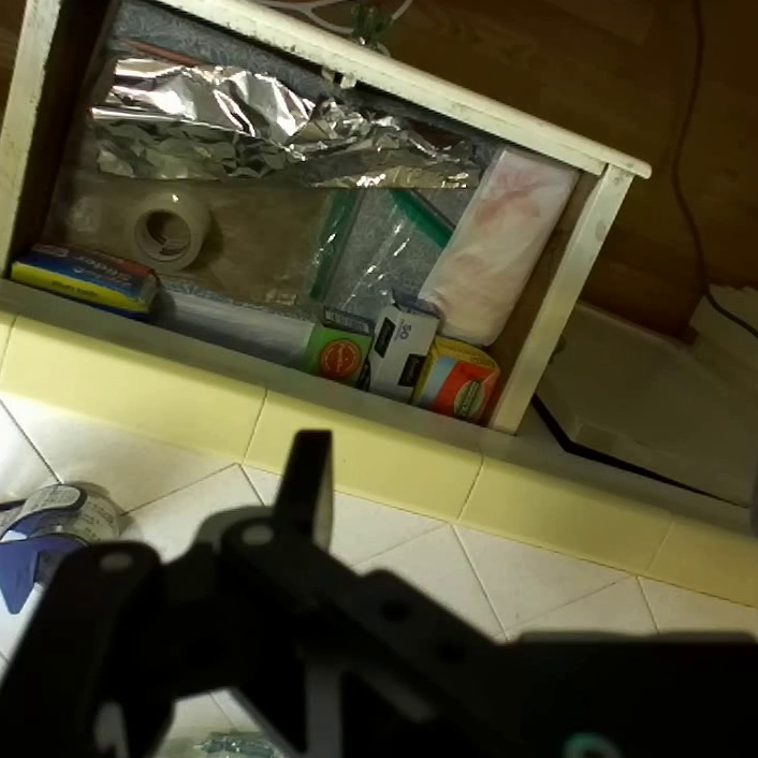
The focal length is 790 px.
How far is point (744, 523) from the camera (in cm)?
62.0
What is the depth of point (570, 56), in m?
1.250
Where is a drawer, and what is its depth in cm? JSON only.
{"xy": [478, 120], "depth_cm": 55.6}
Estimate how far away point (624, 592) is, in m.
0.594
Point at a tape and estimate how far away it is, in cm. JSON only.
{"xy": [173, 217], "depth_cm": 64.6}
